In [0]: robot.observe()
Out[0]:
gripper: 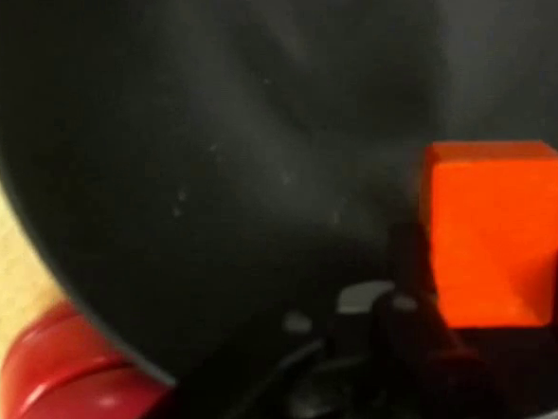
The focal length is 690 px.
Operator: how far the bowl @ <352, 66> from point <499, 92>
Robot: Approx. 1.5in.
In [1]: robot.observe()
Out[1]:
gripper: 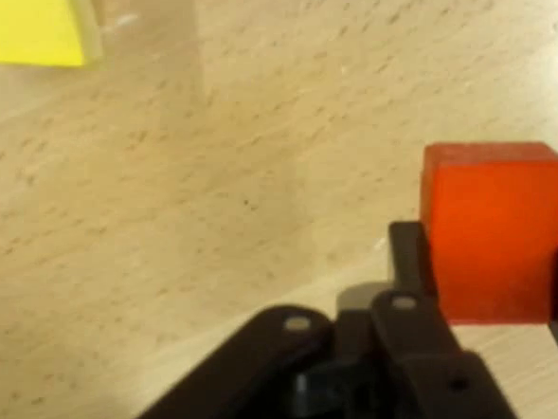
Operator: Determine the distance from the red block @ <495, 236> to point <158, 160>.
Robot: Approx. 4.7in.
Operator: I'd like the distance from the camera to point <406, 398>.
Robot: Approx. 3.7in.
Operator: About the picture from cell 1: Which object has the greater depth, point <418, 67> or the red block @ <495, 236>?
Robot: Point <418, 67>.
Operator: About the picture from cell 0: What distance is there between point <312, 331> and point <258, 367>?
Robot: Approx. 0.5in.
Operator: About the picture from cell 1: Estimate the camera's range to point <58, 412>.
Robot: Approx. 9.6in.
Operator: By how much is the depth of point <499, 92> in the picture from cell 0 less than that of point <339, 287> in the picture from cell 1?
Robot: 2.6in.
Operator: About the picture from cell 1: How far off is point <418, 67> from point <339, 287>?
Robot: Approx. 3.1in.
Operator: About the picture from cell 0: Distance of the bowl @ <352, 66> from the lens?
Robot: Approx. 6.8in.
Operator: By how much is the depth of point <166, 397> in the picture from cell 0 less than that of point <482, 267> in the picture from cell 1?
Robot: 1.8in.
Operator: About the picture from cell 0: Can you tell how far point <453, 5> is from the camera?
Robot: Approx. 6.7in.
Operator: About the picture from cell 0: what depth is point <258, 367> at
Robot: Approx. 4.2in.
